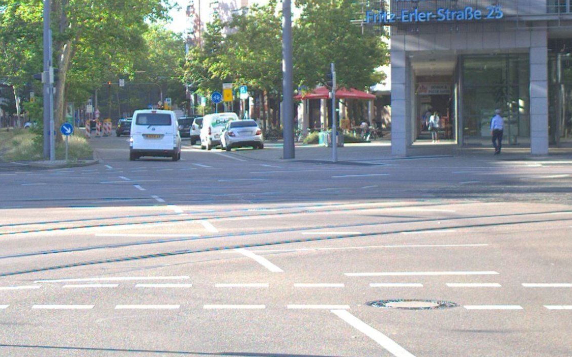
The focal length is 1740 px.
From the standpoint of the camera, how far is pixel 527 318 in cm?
1364

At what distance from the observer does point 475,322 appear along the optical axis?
1352 centimetres

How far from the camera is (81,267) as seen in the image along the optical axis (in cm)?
1850

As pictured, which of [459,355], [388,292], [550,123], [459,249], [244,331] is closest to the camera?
[459,355]

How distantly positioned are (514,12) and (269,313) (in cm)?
4930

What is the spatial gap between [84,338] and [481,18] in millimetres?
51601

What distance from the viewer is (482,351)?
1174cm

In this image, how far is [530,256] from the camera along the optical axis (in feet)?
62.9

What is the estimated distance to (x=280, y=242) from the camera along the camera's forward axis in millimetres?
21874

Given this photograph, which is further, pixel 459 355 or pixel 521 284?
pixel 521 284

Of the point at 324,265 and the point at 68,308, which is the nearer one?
the point at 68,308

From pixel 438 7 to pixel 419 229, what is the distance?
41.0 metres

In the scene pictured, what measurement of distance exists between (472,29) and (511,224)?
126 ft

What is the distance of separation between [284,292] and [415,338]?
3.33 metres

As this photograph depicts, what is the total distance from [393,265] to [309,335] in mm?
5818

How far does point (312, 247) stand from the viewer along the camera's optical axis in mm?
20860

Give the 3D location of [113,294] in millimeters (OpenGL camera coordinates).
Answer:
(-1533, -1028, -15479)

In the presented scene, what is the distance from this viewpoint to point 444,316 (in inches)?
543

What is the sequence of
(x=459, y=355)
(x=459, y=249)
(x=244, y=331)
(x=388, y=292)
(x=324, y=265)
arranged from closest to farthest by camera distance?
(x=459, y=355) < (x=244, y=331) < (x=388, y=292) < (x=324, y=265) < (x=459, y=249)

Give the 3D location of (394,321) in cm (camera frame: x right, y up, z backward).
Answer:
(83, -109, -1351)

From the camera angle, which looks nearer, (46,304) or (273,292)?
(46,304)

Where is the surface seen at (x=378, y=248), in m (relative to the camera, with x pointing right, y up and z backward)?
(1.07, -0.81, -20.24)

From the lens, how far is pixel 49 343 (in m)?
12.0
